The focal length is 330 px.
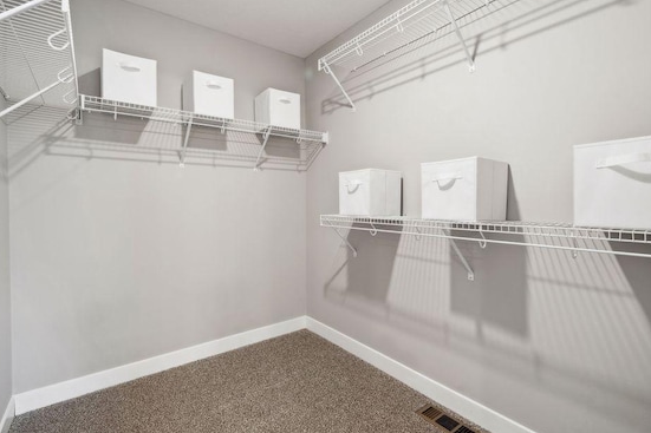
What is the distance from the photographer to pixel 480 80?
168 cm

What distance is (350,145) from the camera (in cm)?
246

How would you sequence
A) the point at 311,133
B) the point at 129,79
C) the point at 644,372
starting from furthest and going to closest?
the point at 311,133 > the point at 129,79 > the point at 644,372

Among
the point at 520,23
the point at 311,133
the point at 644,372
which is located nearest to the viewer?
the point at 644,372

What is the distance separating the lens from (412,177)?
2.03 m

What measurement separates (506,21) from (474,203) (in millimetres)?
902

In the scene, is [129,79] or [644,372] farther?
[129,79]

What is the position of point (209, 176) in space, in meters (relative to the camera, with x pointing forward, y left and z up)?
(2.38, 0.84, 0.29)

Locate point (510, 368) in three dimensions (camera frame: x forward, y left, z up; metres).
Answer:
(1.62, -0.86, -0.71)

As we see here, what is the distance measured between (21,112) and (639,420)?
3.10 m

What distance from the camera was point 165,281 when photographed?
2.21m

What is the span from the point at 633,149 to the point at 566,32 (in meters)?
0.65

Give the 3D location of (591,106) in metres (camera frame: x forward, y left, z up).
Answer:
(1.34, -1.04, 0.43)

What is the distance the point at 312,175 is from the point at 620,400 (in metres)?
2.19

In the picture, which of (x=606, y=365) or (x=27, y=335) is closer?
(x=606, y=365)

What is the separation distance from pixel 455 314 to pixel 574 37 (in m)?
1.37

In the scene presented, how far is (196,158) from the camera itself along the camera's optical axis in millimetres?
2310

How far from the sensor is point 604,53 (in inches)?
51.2

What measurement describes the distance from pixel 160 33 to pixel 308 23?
39.8 inches

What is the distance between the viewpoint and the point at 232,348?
8.21 ft

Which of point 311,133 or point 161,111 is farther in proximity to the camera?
point 311,133

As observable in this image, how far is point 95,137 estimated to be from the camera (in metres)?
1.94

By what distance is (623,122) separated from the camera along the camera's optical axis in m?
1.27
